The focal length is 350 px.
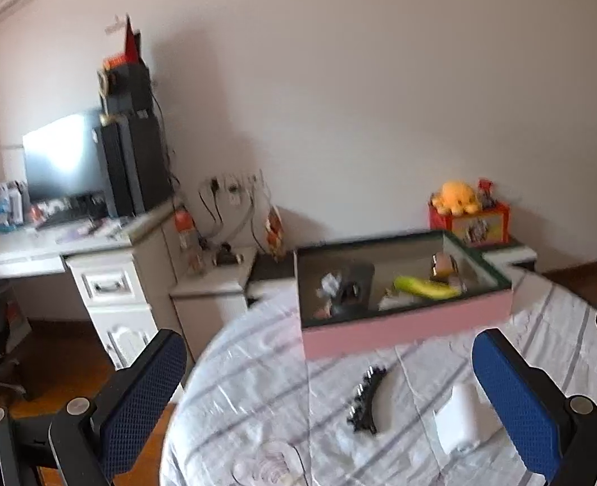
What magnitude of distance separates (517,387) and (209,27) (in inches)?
62.93

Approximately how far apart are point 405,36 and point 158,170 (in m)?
1.198

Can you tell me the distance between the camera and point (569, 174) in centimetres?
141.7

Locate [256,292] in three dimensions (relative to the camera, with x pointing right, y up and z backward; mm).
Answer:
(-153, -180, -1255)

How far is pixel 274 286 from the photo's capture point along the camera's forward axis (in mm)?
1285

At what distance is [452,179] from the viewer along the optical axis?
1453 mm

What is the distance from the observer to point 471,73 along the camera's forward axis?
50.92 inches

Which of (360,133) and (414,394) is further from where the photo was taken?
(360,133)

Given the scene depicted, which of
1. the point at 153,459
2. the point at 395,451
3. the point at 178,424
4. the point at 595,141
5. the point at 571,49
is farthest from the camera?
the point at 595,141

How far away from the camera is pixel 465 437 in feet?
0.743

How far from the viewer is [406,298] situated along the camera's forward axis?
45.8 cm

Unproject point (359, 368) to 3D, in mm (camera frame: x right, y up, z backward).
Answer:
(68, -146, -379)

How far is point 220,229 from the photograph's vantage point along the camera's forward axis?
154.0cm

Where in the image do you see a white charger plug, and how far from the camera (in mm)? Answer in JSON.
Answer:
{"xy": [461, 418], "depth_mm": 236}

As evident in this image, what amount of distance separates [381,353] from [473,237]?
1132 mm

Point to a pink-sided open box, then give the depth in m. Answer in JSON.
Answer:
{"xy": [401, 337], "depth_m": 0.400}

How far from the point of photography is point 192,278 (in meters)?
1.339

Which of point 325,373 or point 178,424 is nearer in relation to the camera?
point 178,424

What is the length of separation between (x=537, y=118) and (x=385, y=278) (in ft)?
4.766
